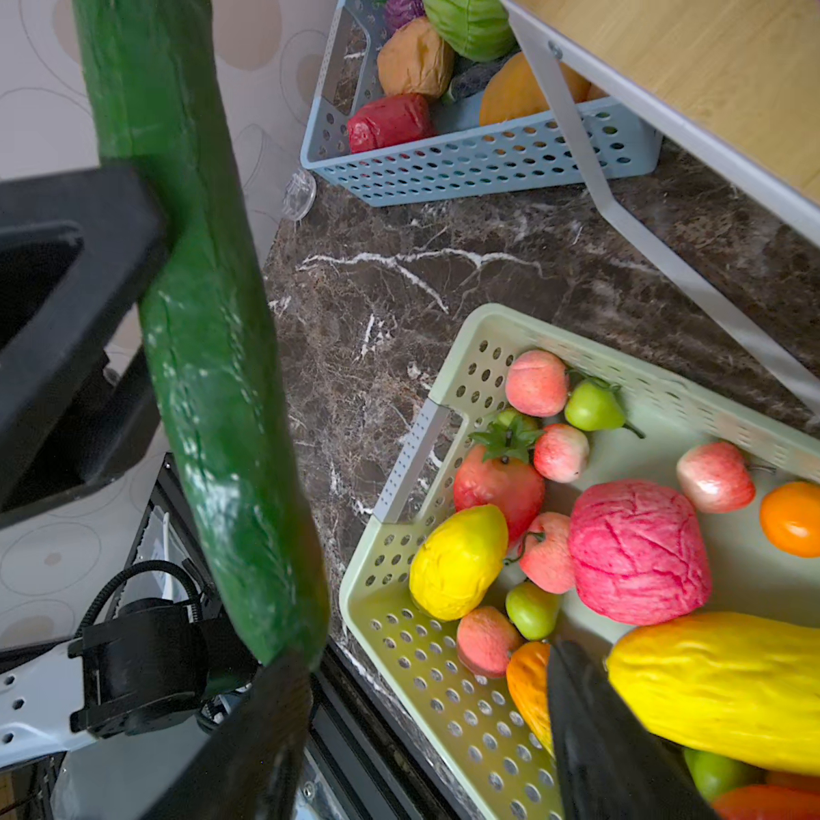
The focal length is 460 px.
Query: I'm trying to aim at the cucumber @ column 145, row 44 — tell me the sideways and up/down shift.
Result: Slide 55 millimeters left and 107 millimeters up.
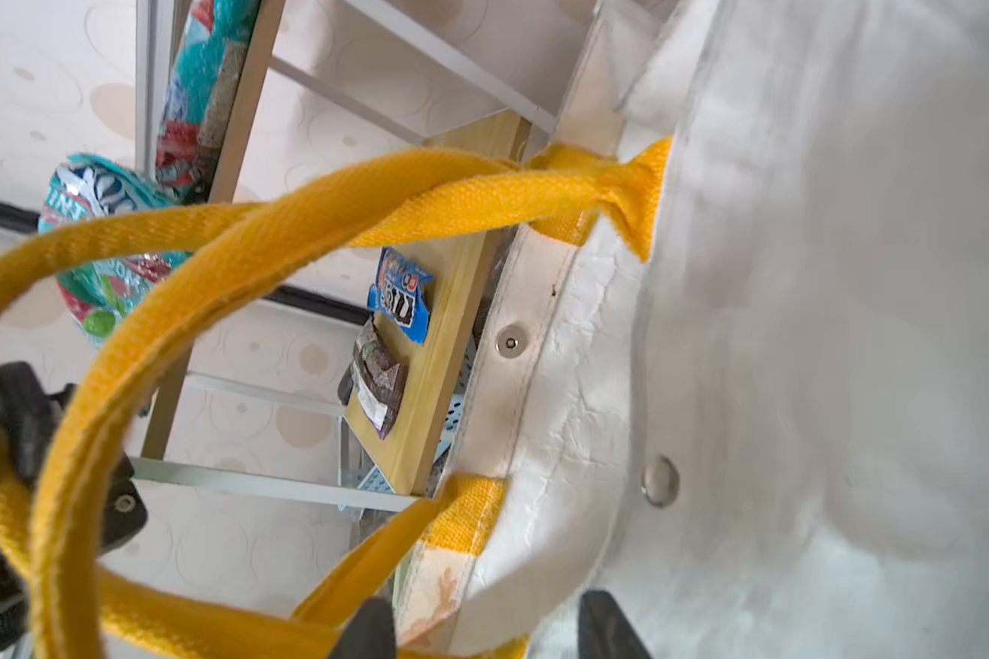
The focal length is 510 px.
Query: I'm trying to aim at the yellow strap handle — tell me the sideways and up/down shift.
Result: Slide 46 millimeters left and 57 millimeters up.
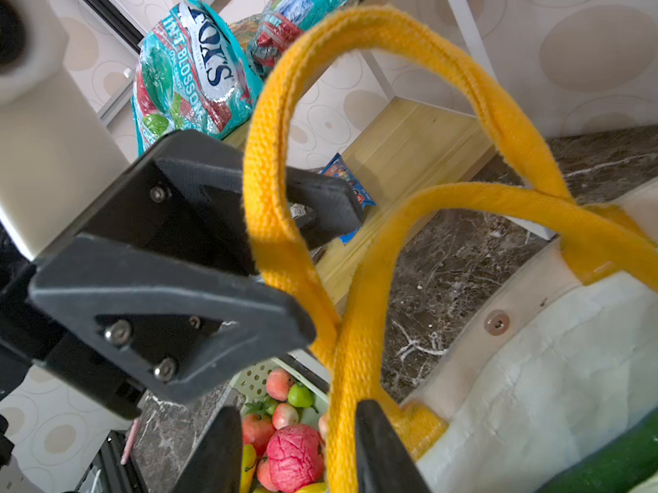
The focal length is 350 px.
Query: I'm trying to aim at the bag @ column 605, row 241 — tell me the sideways and up/down shift.
Result: Slide 138 millimeters right and 9 millimeters up.
